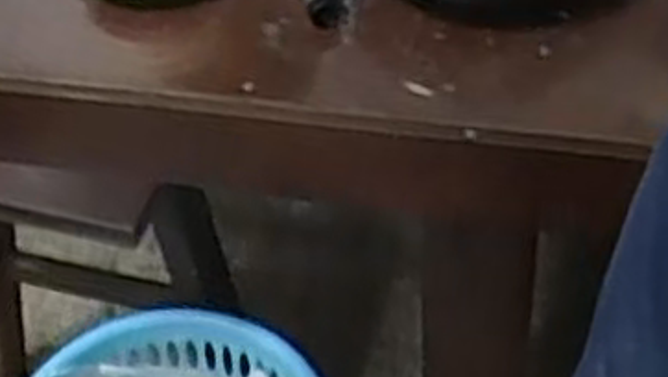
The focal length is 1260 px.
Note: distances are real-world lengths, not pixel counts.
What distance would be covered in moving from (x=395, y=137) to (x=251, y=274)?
2.722 ft

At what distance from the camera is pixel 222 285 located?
3.936ft

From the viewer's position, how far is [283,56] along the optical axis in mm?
590

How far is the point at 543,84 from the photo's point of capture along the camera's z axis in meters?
0.573

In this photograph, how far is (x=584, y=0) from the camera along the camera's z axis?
581 mm

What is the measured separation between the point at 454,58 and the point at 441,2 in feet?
0.087

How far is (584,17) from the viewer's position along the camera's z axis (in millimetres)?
583

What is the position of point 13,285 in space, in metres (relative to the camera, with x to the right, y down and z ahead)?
(-0.297, 0.090, 1.160)

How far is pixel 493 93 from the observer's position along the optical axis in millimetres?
573

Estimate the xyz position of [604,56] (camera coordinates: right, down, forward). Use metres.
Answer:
(0.123, -0.060, 0.580)

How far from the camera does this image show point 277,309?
1.392m

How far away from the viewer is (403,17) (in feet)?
1.948

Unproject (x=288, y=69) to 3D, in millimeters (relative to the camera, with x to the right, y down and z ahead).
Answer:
(-21, -56, 587)

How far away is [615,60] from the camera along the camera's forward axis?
58.0 cm
